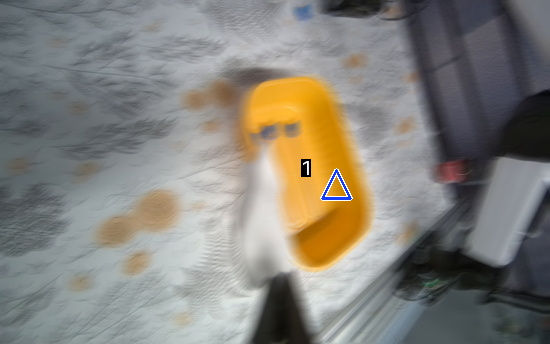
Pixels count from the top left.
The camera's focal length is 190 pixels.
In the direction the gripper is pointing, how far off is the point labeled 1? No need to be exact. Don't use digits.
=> nine inches
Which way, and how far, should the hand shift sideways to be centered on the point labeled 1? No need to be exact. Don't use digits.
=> four inches to the right
